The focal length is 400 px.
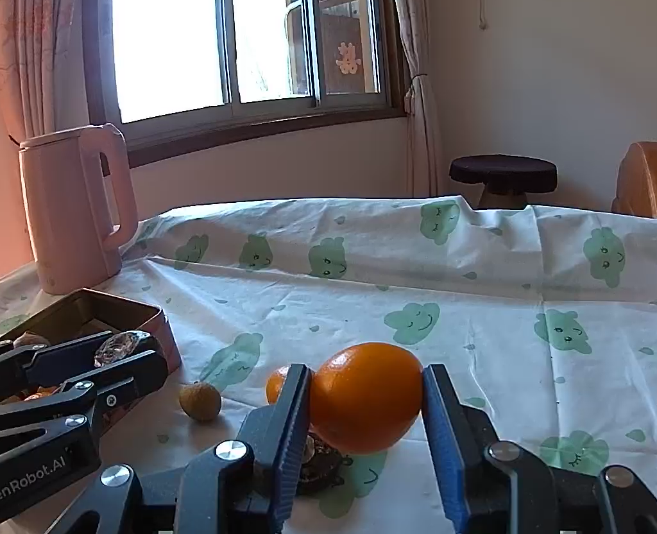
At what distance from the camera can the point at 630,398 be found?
18.8 cm

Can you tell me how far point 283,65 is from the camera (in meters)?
1.692

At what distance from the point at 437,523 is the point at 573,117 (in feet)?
7.944

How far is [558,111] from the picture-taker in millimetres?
1915

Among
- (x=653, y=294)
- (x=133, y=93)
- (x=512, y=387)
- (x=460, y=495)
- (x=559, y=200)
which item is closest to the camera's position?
(x=460, y=495)

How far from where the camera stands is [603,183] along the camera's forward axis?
6.170ft

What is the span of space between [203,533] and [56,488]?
7.7 centimetres

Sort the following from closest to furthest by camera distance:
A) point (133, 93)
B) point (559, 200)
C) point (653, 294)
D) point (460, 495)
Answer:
1. point (460, 495)
2. point (653, 294)
3. point (133, 93)
4. point (559, 200)

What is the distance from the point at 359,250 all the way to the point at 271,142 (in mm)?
1317

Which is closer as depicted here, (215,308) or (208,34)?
(215,308)

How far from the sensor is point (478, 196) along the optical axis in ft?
7.328

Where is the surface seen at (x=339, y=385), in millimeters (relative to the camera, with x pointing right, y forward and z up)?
(3, 110, -34)

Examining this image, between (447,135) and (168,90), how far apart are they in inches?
70.45

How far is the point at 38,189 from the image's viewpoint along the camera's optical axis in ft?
1.358

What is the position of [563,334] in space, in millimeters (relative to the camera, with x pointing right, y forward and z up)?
(183, 267, -53)

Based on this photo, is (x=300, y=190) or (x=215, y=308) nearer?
(x=215, y=308)

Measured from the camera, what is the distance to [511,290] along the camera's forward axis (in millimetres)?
337

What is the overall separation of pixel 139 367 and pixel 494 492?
0.151 meters

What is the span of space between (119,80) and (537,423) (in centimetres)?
146.4

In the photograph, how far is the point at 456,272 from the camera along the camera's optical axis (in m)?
0.360

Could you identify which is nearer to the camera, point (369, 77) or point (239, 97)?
point (239, 97)

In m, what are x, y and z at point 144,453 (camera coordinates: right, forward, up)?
(-0.118, 0.208, -0.115)

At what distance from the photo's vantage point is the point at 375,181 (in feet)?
7.118
